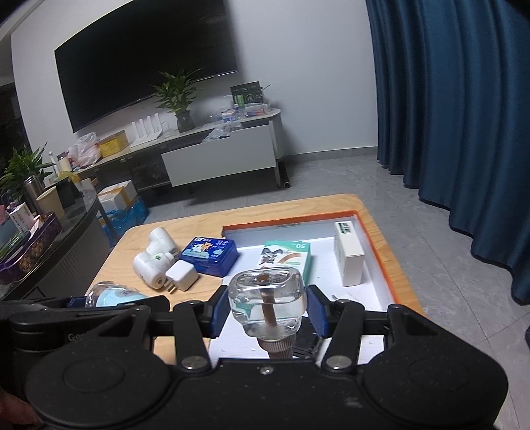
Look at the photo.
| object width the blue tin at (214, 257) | 6.2 centimetres |
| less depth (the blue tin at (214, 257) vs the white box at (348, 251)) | the white box |
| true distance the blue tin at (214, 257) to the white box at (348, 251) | 19.7 centimetres |
